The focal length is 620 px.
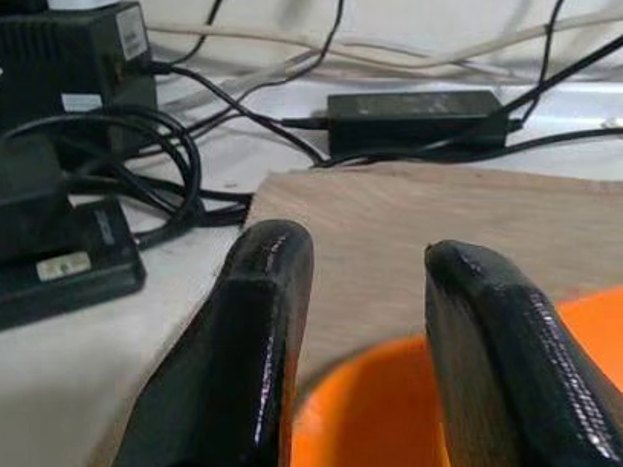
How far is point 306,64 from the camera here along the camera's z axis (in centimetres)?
50.1

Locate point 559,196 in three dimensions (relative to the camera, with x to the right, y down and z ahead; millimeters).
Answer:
(160, -24, 396)

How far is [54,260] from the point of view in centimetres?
31.5

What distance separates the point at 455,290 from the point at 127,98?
41.4 cm

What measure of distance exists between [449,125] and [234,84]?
0.594ft

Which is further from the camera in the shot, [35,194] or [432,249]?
[35,194]

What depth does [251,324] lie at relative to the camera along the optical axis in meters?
0.070

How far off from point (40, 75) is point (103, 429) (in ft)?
0.899

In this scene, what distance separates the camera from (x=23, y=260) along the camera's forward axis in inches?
12.30

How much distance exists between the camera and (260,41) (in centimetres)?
49.6

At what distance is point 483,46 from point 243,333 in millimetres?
436

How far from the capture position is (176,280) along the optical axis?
1.111ft

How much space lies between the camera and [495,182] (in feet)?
1.352

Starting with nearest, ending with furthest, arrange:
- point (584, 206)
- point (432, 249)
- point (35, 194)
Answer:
point (432, 249), point (35, 194), point (584, 206)

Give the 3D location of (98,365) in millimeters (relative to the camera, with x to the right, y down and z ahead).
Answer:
(-97, 60, 285)

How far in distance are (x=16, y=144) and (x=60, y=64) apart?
126 millimetres

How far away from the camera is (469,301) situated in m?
0.079

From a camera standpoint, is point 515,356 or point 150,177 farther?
point 150,177

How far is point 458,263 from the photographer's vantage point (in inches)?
3.55

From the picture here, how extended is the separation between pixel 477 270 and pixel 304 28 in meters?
0.444

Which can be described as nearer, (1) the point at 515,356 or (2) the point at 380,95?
(1) the point at 515,356

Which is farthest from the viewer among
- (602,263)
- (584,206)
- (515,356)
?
(584,206)

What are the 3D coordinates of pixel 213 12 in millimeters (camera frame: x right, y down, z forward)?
(-80, -179, 494)
